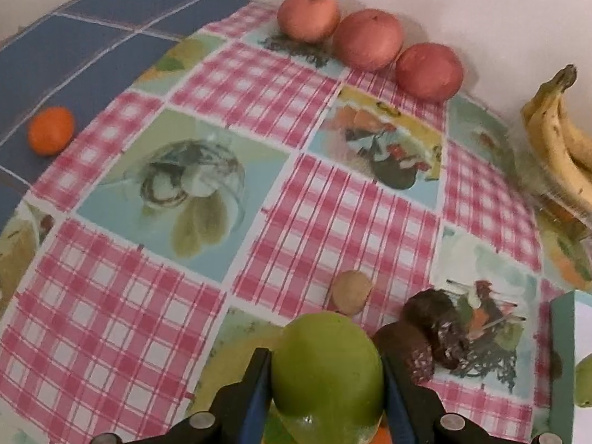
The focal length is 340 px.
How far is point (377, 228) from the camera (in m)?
0.240
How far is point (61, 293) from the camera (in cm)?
15.5
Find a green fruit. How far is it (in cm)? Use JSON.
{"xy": [327, 374], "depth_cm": 9.4}
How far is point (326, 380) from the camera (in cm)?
9.3
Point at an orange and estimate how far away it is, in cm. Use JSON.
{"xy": [51, 129], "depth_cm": 16.8}
